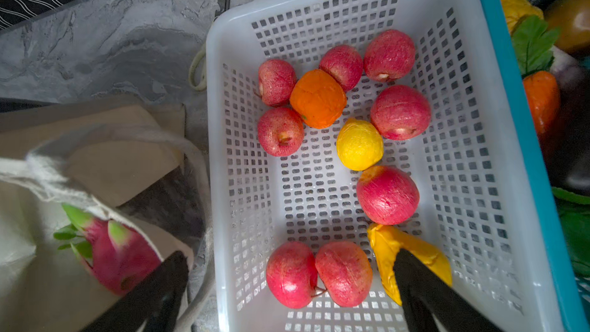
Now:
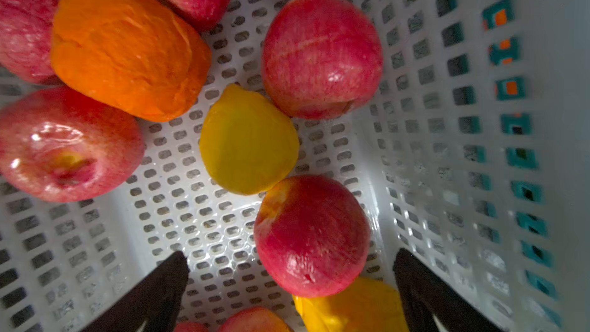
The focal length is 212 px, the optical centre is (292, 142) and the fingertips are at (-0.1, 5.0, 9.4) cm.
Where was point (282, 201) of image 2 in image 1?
[375, 171]
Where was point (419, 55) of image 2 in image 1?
[447, 114]
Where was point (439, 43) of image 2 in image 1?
[455, 109]
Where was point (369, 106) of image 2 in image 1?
[422, 138]
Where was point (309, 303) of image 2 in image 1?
[379, 235]
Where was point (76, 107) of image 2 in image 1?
[293, 115]
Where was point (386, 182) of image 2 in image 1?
[430, 182]
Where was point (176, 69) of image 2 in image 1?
[338, 106]
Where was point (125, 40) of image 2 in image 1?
[327, 93]
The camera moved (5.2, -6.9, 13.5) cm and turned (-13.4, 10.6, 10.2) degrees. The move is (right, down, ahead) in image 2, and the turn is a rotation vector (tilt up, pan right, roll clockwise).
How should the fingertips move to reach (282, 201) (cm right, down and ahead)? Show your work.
Match in image 1: (375, 171)
Lens distortion: small
Without the rotation = (375, 171) rotated by (13.4, -10.6, -10.2) degrees = (332, 110)
Parallax in y = 110 - 201 = -91 px
Pixels from centre = 110 - 142 = -32 px
Depth = (focal length * move down - pixels from centre * move ahead) / parallax = (212 * (-6.9) - (-32) * 13.5) / (-91) = (-1462.8 - (-432)) / (-91) = -1030.8 / (-91) = 11.3 cm
Right of the camera = (x - centre x) * depth / focal length = (282 - 292) * 11.3 / 212 = -0.5 cm
Down from the camera = (y - centre y) * depth / focal length = (201 - 142) * 11.3 / 212 = 3.1 cm
Offset = (right, down, depth) - fingertips = (-0.5, 3.1, 11.3) - (-0.1, 5.0, 9.4) = (-0.4, -1.9, 1.9) cm
If I closed now, would that point be between the fingertips? no
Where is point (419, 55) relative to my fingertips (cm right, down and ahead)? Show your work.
Match in image 1: (447, 114)
Lens distortion: small
Without the rotation = (447, 114) rotated by (13.4, -10.6, -10.2) degrees = (391, 44)
Parallax in x = 391 - 419 = -28 px
Pixels from centre = 391 - 292 = 99 px
Depth = (focal length * move right - pixels from centre * move ahead) / parallax = (212 * 5.2 - 99 * 13.5) / (-28) = (1102.4 - 1336.5) / (-28) = -234.1 / (-28) = 8.4 cm
Right of the camera ~ 5.1 cm
Down from the camera ~ -3.2 cm
Offset = (right, down, depth) - fingertips = (5.1, -3.2, 8.4) - (-0.1, 5.0, 9.4) = (5.2, -8.2, -1.0) cm
If I closed now, would that point be between the fingertips? no
